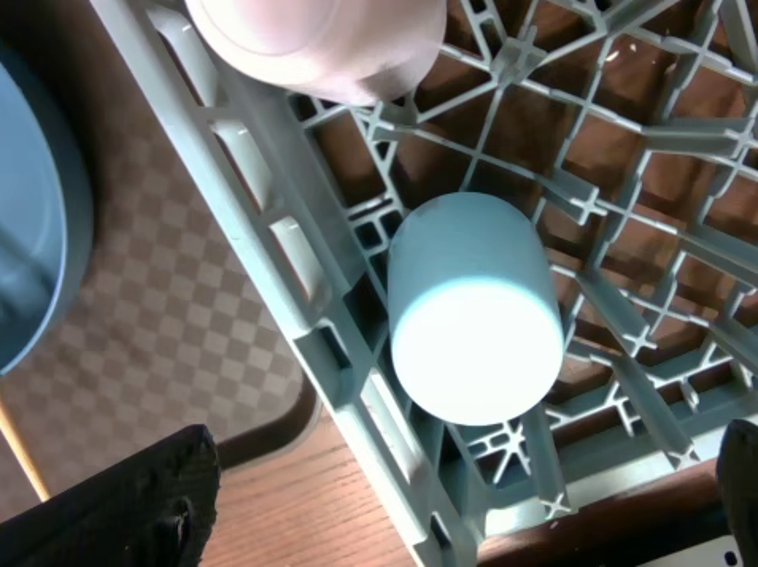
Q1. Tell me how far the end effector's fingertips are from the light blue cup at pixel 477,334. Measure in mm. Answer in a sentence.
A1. The distance separating the light blue cup at pixel 477,334 from the fingertips is 75 mm.

